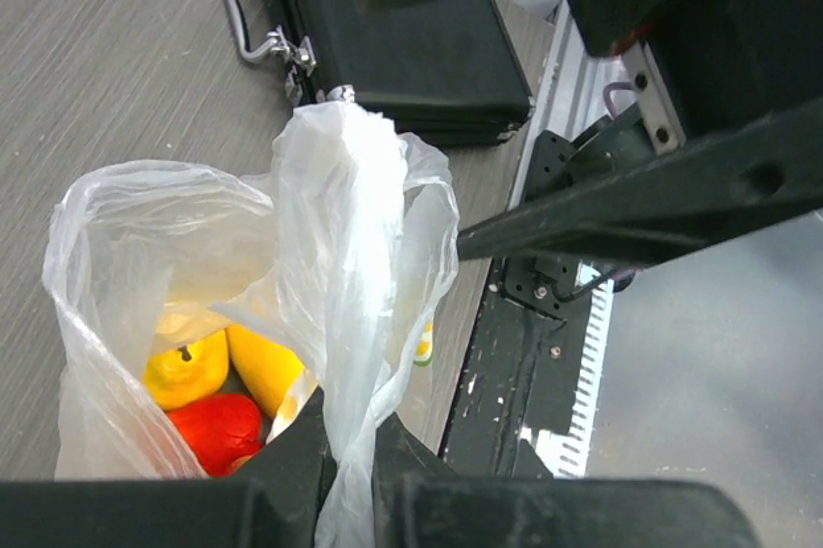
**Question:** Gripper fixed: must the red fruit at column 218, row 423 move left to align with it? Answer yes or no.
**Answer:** No.

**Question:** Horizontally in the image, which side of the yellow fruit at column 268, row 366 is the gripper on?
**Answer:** Right.

